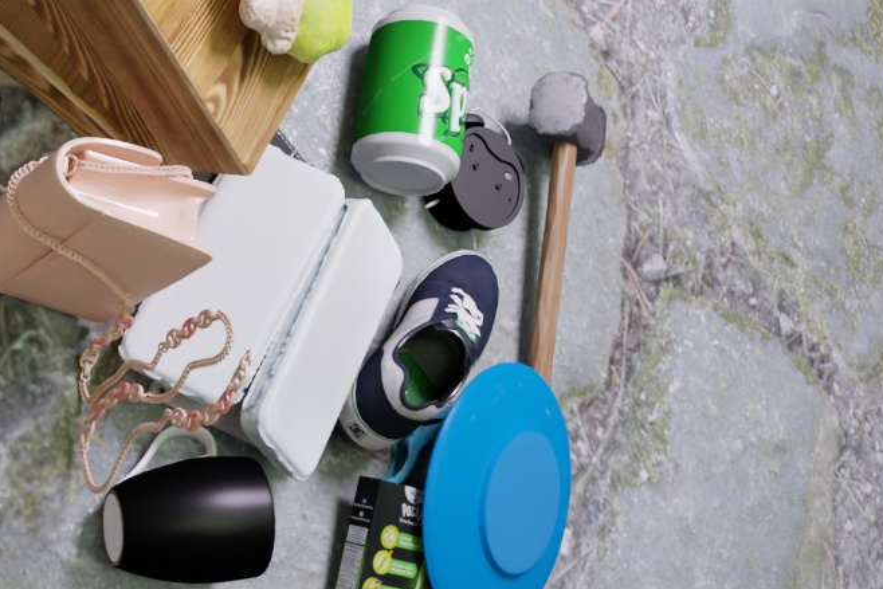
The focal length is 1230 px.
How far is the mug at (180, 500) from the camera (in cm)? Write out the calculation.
Opposite edges: (101, 509), (274, 509)
Actual size: about 11.8 cm
Size in pixels = 274 - 101 = 173 px
Distance from the camera = focal length * actual size / size in pixels = 1230 * 11.8 / 173 = 83.9 cm
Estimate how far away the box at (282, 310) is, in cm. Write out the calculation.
Opposite edges: (334, 174), (198, 403)
Actual size: about 19.1 cm
Size in pixels = sqrt((334 - 198)^2 + (403 - 174)^2) = 266 px
Distance from the camera = focal length * actual size / size in pixels = 1230 * 19.1 / 266 = 88.3 cm
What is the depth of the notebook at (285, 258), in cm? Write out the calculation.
Opposite edges: (332, 174), (204, 400)
Actual size: about 19.8 cm
Size in pixels = sqrt((332 - 204)^2 + (400 - 174)^2) = 260 px
Distance from the camera = focal length * actual size / size in pixels = 1230 * 19.8 / 260 = 93.7 cm
